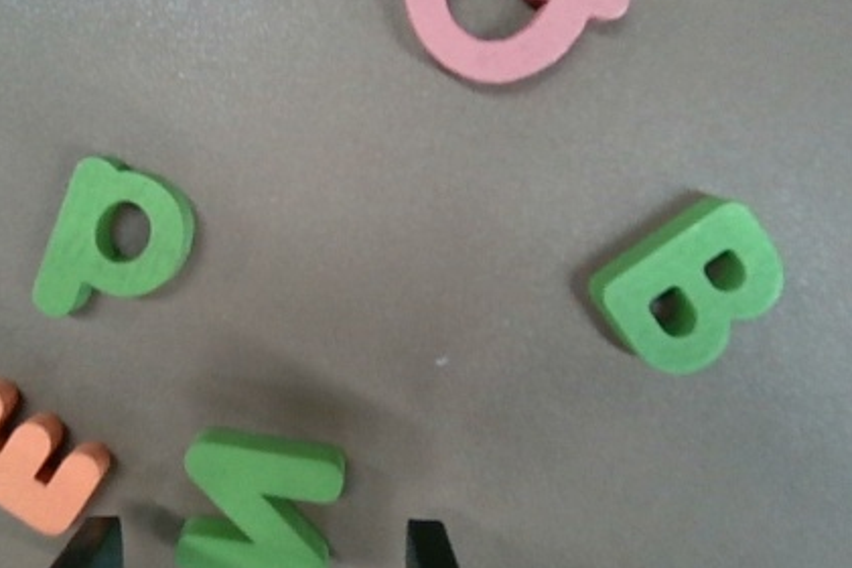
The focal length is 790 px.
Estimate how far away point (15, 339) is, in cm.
16.1
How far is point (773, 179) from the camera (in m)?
0.15
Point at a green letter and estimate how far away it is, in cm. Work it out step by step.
Pixel: (702, 274)
Endpoints: (622, 338), (768, 239)
Size in the image = sqrt((768 - 622)^2 + (338 - 239)^2) = 176 px
Actual size: about 3.2 cm
Depth = focal length * actual size / size in the image = 790 * 3.2 / 176 = 14.4 cm
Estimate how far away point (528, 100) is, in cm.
14.8
